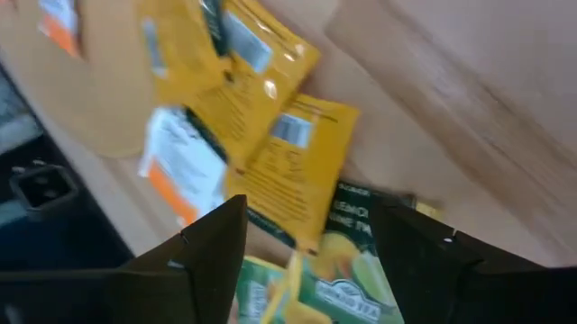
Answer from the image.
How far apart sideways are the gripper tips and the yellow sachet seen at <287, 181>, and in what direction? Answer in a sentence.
That's 1.1 centimeters left.
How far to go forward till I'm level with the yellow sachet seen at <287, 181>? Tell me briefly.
3.6 centimeters more.
